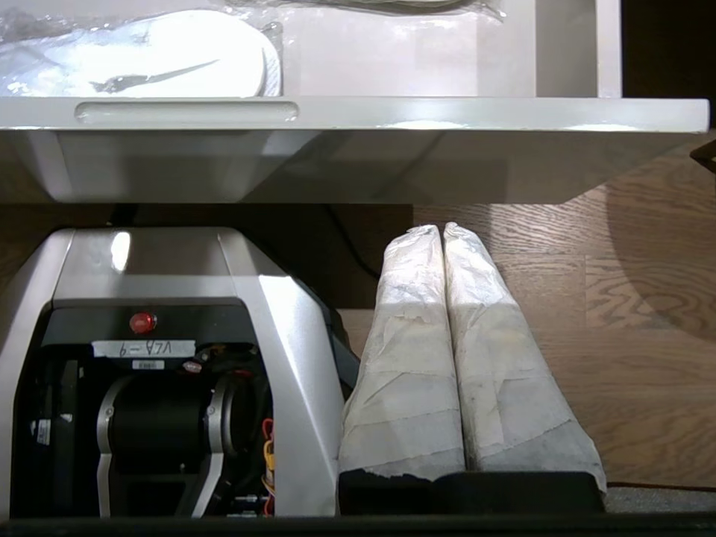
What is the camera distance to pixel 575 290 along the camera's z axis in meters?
0.80

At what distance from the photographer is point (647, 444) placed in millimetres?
777

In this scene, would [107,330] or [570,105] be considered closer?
[570,105]

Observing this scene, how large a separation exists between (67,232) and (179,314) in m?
0.18

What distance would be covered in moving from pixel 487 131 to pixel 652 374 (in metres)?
0.73

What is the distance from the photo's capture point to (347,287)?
840 mm

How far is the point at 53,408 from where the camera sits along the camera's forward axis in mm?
657

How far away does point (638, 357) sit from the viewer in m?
0.78

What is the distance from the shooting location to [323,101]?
0.26 metres

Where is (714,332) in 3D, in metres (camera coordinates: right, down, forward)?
(0.615, 0.110, 0.775)

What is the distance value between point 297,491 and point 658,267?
2.235 ft

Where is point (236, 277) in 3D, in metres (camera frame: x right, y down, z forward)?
(-0.148, 0.011, 0.608)

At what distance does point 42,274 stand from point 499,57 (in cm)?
59.9

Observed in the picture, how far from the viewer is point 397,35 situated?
460 millimetres

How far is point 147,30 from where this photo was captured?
17.66 inches

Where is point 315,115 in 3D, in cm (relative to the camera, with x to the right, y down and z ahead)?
(-2.2, -8.1, 25.7)

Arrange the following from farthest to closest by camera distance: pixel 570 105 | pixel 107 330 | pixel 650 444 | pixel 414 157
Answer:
1. pixel 650 444
2. pixel 107 330
3. pixel 414 157
4. pixel 570 105

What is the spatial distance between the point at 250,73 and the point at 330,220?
0.43m

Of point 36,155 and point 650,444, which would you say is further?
point 650,444

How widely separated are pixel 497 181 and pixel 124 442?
1.911ft

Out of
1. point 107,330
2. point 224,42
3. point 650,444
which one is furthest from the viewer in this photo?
point 650,444

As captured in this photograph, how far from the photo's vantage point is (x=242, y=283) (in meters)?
0.61
